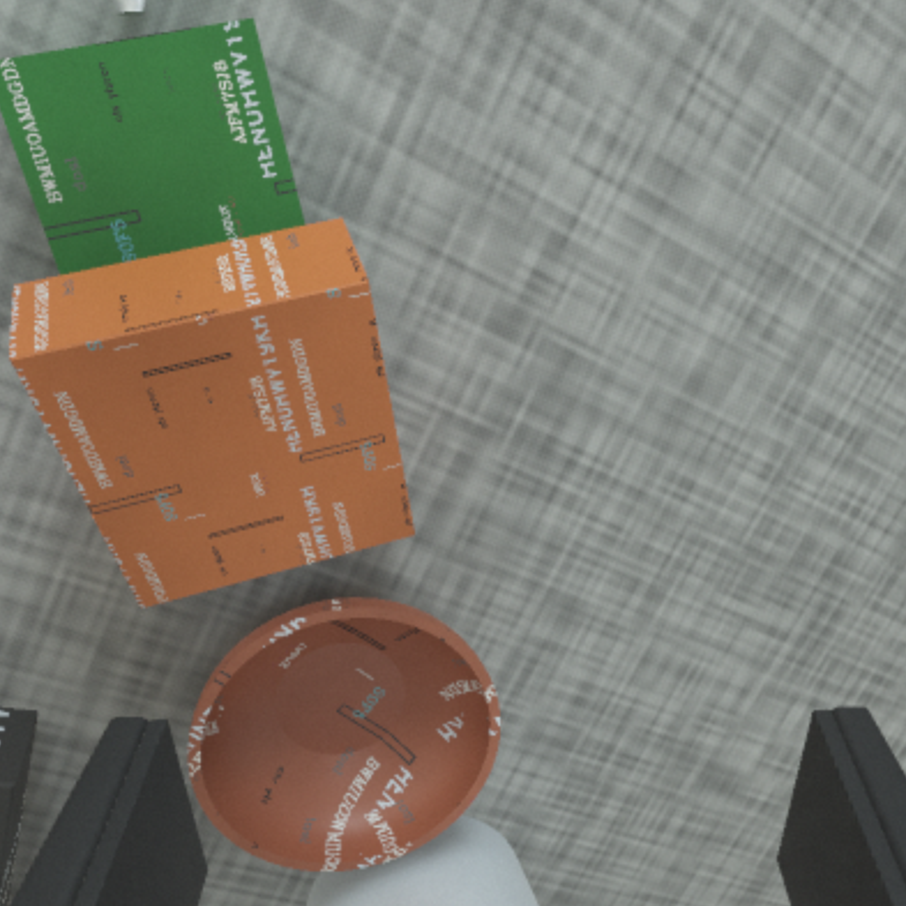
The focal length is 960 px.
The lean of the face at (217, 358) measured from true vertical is 68 degrees.
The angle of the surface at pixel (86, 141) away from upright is 90 degrees.
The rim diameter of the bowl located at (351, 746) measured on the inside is 8.8 cm.
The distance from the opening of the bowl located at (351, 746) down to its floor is 2.7 cm.
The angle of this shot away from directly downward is 21 degrees.
